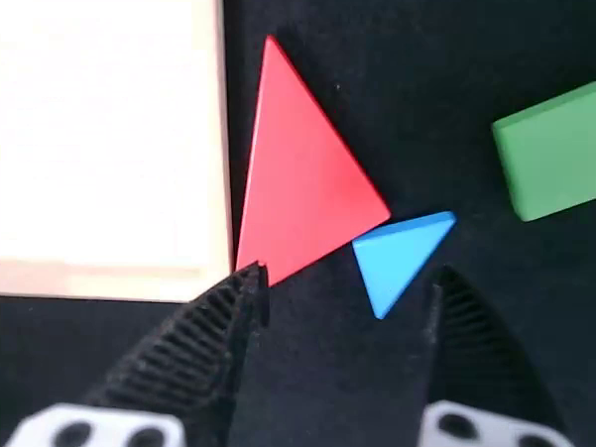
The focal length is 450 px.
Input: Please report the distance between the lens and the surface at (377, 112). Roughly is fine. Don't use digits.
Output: six inches
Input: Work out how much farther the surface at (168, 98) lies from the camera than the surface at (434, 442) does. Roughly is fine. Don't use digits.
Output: three inches
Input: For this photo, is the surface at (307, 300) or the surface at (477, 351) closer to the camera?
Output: the surface at (477, 351)
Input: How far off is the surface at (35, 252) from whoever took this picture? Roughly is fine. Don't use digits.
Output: seven inches
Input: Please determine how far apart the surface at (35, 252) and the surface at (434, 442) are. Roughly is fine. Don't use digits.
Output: six inches
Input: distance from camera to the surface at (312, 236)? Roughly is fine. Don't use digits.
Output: six inches
